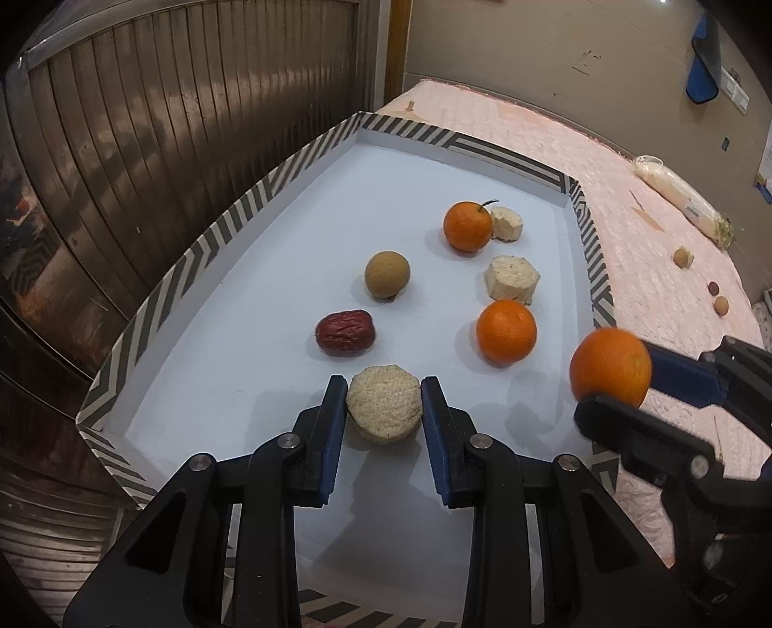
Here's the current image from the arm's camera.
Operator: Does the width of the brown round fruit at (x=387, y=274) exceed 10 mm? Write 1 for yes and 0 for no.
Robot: 1
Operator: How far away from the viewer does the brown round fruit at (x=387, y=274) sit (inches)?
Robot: About 5.8 in.
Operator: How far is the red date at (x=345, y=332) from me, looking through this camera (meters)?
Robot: About 0.130 m.
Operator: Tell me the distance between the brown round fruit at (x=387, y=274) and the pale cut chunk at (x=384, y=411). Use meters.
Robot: About 0.069 m.
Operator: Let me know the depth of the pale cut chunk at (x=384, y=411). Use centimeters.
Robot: About 10.7 cm.
